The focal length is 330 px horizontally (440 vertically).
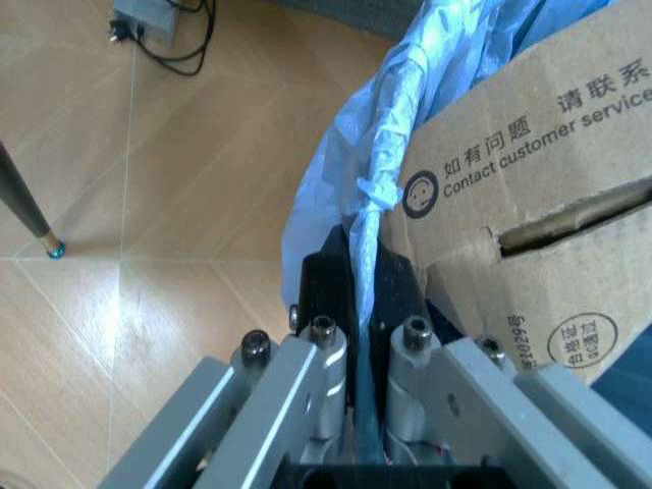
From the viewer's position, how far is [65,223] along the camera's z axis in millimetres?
732

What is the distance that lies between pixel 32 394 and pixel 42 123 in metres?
0.444

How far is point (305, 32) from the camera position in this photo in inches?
40.09

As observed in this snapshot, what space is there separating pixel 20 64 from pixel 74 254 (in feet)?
1.170

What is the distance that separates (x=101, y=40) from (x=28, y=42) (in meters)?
0.146

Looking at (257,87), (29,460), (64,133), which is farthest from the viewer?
(257,87)

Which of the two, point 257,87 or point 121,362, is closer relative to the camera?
point 121,362

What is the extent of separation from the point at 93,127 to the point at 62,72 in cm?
12.2

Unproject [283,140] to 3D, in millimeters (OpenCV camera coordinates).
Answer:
(-115, -222, 936)

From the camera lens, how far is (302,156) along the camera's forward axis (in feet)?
3.094

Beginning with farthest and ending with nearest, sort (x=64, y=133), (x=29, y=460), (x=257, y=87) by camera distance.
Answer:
(x=257, y=87)
(x=64, y=133)
(x=29, y=460)

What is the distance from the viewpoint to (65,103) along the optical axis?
77.4 cm

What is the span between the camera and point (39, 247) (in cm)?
70.9

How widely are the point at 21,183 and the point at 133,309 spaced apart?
0.297m

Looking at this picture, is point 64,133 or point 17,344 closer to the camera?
point 17,344

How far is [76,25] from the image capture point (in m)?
0.812

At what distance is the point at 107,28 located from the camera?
83.3 cm

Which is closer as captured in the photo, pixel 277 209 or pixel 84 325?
pixel 84 325

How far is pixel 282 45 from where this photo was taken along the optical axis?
3.236ft

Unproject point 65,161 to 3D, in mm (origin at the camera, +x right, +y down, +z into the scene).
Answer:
(-591, -144, 753)

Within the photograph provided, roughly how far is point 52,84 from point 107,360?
50.1 cm

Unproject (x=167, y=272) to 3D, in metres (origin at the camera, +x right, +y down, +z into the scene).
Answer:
(-0.371, 0.048, 0.782)

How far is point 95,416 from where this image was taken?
0.692 metres
